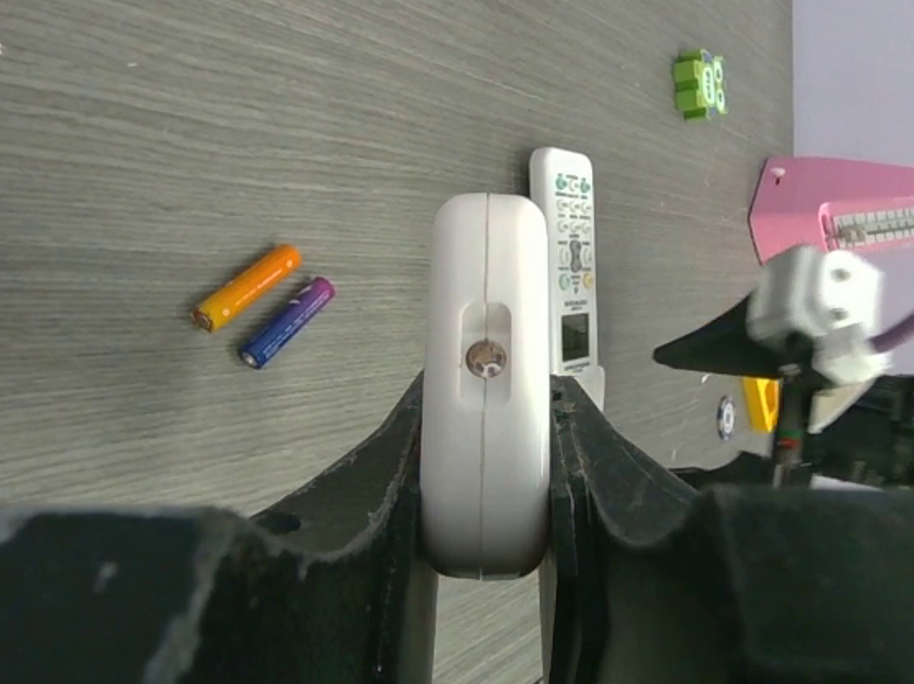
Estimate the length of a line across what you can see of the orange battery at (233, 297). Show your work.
Physical size ≈ 4.3 cm
Edges: (199, 324), (296, 250)
Size in pixels = √((296 − 199)² + (324 − 250)²) = 122 px
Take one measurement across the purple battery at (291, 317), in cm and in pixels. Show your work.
Physical size ≈ 4.4 cm
Edges: (246, 363), (328, 281)
Size in pixels = √((328 − 246)² + (363 − 281)²) = 116 px
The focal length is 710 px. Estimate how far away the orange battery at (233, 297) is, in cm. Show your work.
Depth = focal length × physical size ÷ size in pixels = 710 × 4.3 ÷ 122 = 25.0 cm
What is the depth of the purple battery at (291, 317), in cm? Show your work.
Depth = focal length × physical size ÷ size in pixels = 710 × 4.4 ÷ 116 = 26.9 cm
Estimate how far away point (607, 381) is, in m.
0.473
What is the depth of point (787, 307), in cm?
28.4
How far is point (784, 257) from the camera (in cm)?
30.3
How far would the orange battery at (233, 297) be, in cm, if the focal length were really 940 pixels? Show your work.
Depth = focal length × physical size ÷ size in pixels = 940 × 4.3 ÷ 122 = 33.1 cm
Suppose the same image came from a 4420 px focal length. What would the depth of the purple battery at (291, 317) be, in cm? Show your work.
Depth = focal length × physical size ÷ size in pixels = 4420 × 4.4 ÷ 116 = 167.7 cm
